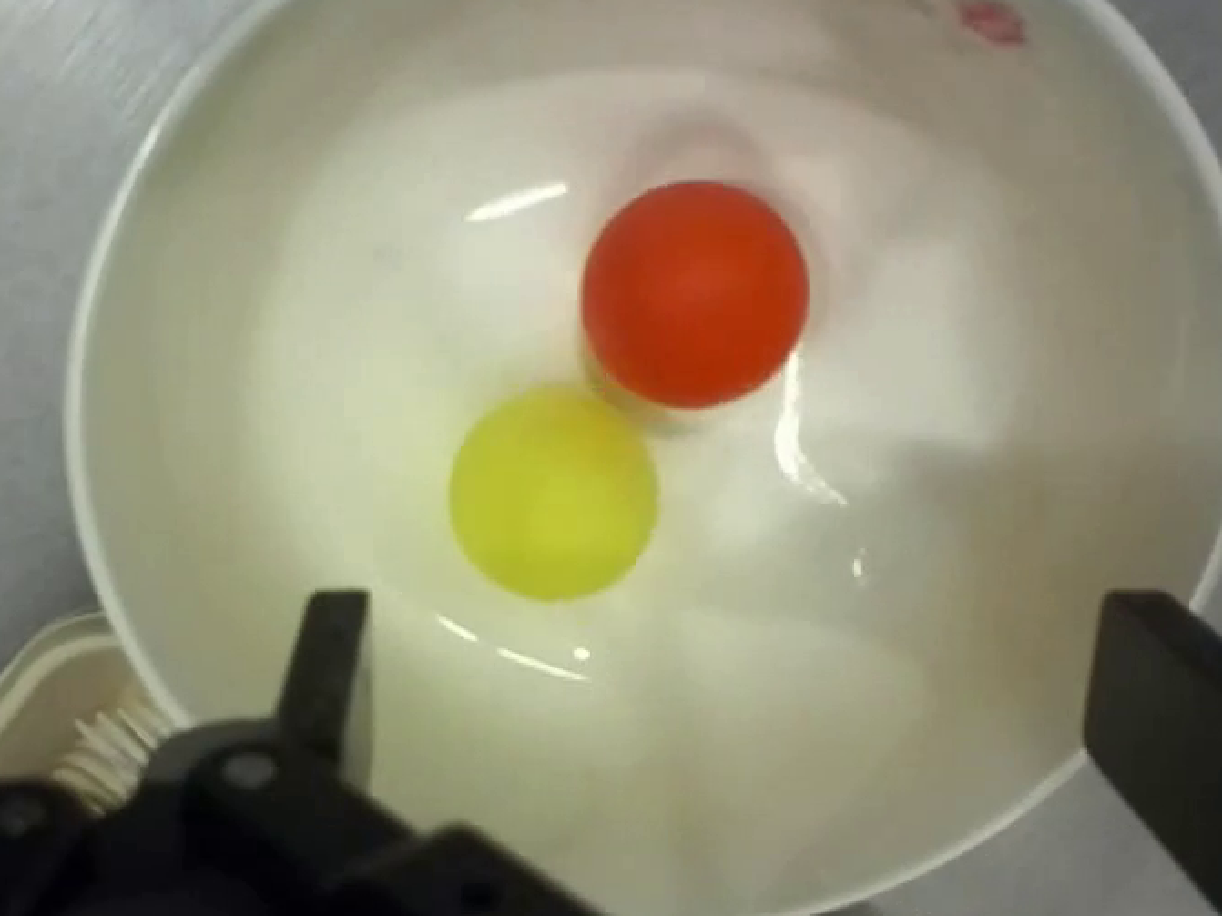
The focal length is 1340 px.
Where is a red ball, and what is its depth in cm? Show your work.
Location: (700, 272)
Edge pixels: (581, 295), (807, 295)
Apparent span = 807 - 581 = 226 px
True span ~ 3.9 cm
Depth = focal length * true span / apparent span = 1340 * 3.9 / 226 = 23.1 cm
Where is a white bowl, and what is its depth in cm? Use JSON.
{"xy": [740, 736], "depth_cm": 25.4}
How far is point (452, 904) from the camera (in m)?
0.091
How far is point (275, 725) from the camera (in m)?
0.124
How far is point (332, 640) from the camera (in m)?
0.141
